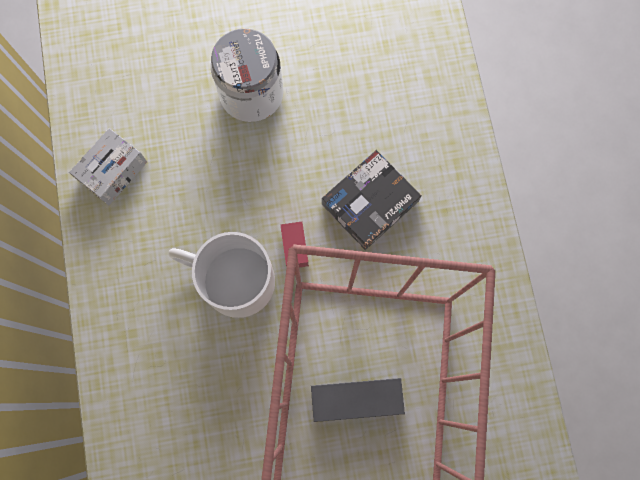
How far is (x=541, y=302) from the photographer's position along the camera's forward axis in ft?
4.859

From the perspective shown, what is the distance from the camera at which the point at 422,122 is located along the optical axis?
0.881m

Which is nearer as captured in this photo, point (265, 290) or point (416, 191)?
point (265, 290)

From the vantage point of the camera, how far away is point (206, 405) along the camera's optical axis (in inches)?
31.79

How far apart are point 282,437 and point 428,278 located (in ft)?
0.807

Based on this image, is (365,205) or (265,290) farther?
(365,205)

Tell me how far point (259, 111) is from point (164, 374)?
32.4cm

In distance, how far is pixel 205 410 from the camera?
2.645ft

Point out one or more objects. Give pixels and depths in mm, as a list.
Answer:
- block (294,237): 821 mm

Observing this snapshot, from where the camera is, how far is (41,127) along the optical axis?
1.277 meters

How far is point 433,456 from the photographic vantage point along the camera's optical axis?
31.34 inches

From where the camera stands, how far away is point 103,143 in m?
0.836

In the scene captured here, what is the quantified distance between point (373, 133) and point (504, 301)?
25.5cm

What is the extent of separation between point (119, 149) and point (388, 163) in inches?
12.36

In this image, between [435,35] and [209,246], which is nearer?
[209,246]

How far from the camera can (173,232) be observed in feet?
2.789

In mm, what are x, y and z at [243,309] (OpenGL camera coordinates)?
(-82, -74, -768)

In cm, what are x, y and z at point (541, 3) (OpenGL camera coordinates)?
(50.3, 53.7, -162.7)
